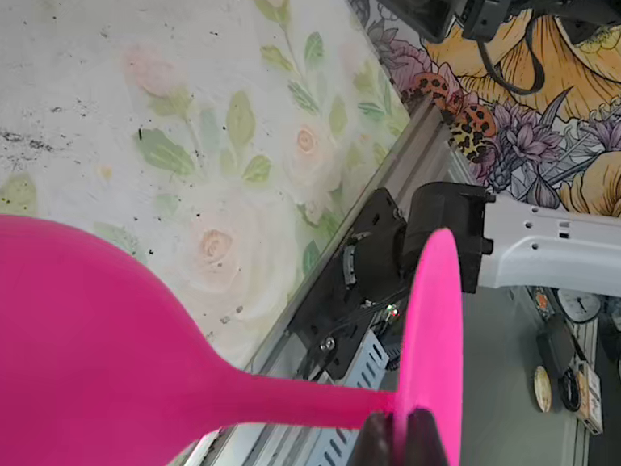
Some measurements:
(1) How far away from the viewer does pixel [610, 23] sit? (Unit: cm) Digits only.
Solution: 26.1
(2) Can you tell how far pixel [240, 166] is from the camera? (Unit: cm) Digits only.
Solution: 48.4
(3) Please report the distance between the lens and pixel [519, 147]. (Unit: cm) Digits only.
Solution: 74.2
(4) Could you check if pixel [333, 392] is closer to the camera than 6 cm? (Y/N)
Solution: N
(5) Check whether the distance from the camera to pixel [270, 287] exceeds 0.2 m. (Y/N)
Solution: Y
